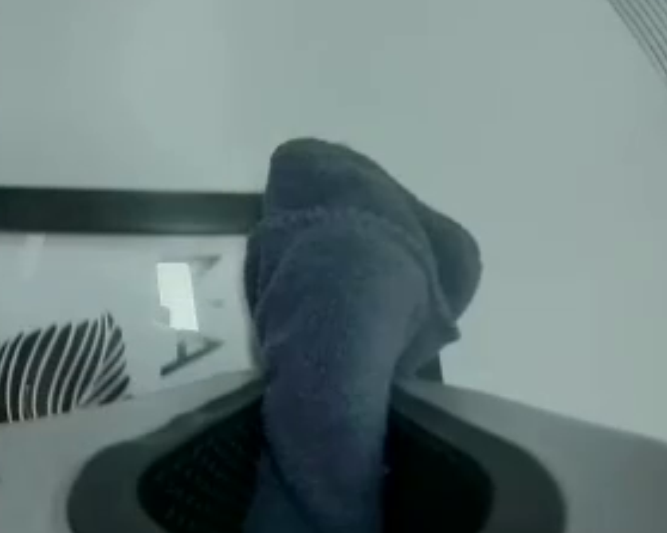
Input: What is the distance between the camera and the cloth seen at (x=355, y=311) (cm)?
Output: 8.7cm
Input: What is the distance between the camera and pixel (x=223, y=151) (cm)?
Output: 13.4cm
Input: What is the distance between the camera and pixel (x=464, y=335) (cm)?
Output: 15.8cm
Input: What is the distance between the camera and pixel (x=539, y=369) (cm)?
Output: 17.0cm
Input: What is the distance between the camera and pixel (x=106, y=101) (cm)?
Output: 11.9cm
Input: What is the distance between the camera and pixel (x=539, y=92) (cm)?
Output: 23.0cm
